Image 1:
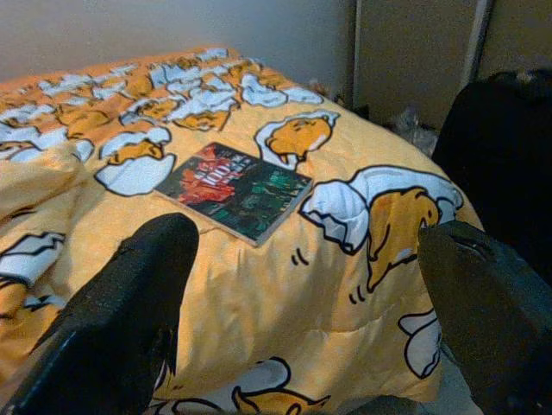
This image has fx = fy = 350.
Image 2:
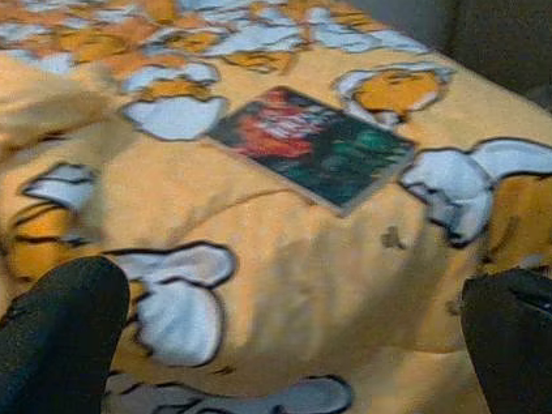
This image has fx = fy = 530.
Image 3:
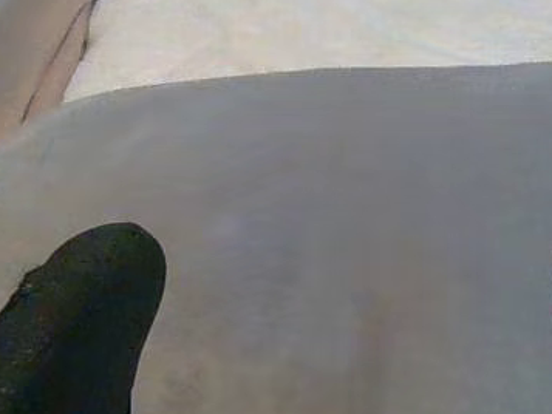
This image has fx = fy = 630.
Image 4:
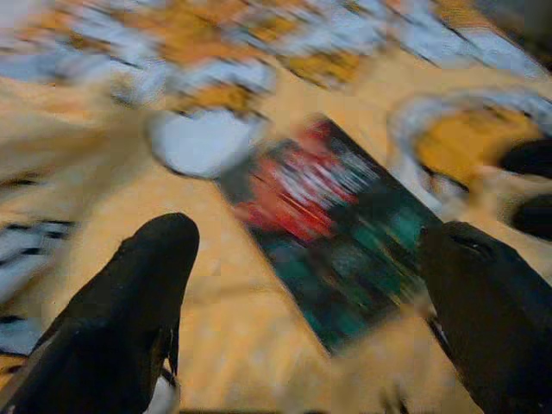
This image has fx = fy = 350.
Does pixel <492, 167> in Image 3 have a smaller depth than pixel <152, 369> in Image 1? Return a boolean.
False
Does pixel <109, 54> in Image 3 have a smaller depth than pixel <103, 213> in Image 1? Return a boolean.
False
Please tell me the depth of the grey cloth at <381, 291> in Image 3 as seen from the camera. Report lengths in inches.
Approximately 7.1 inches
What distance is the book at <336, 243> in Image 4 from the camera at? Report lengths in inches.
Approximately 11.4 inches
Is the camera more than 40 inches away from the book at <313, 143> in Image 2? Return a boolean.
False
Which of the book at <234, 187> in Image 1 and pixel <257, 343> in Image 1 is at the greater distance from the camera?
The book at <234, 187> in Image 1
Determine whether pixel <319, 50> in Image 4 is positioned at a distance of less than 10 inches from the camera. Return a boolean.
False
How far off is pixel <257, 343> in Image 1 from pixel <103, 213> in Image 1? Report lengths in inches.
Approximately 10.9 inches
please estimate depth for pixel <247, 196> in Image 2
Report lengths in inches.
Approximately 21.0 inches
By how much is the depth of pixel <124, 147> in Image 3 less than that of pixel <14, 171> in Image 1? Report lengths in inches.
7.1 inches
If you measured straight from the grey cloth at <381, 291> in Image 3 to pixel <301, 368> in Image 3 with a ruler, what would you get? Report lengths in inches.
Approximately 1.3 inches
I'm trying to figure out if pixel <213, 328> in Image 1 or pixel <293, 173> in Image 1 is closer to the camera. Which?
Pixel <213, 328> in Image 1
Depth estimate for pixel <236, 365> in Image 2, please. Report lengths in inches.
Approximately 17.9 inches
